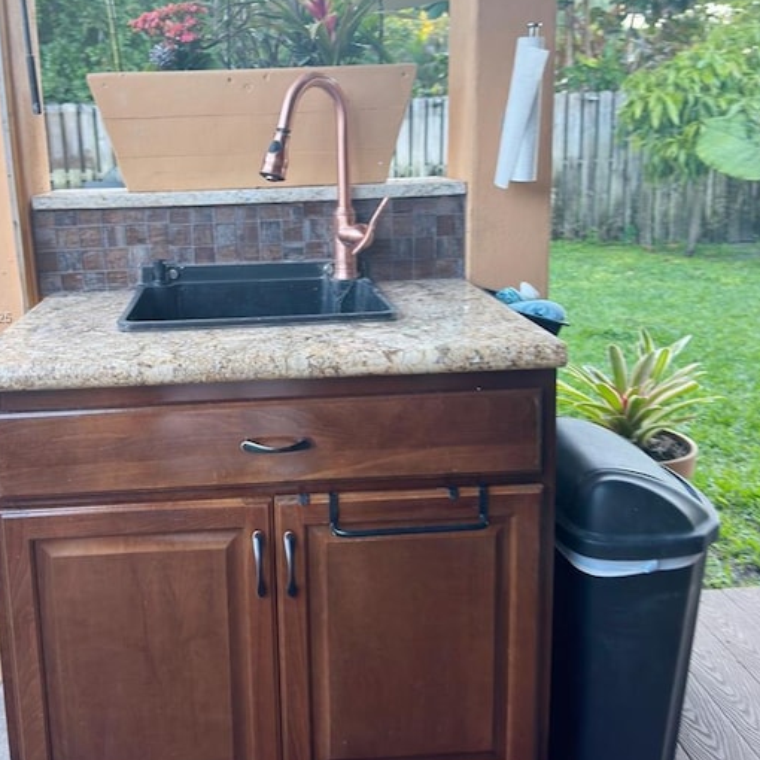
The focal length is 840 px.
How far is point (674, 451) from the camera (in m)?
1.916
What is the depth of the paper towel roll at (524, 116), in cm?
169.0
